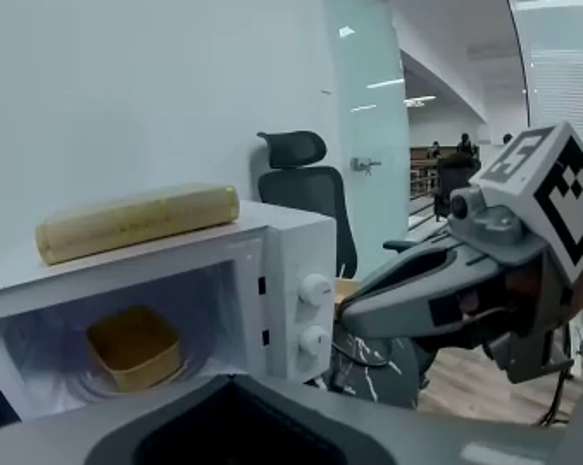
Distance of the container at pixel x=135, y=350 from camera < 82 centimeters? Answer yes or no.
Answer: Yes
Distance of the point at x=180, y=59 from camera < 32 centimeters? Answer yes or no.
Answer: No
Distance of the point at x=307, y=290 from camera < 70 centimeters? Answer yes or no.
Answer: Yes
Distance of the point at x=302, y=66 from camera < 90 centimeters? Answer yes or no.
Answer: No
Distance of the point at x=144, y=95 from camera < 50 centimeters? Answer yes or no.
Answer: No
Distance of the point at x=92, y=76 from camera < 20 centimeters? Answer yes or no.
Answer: No
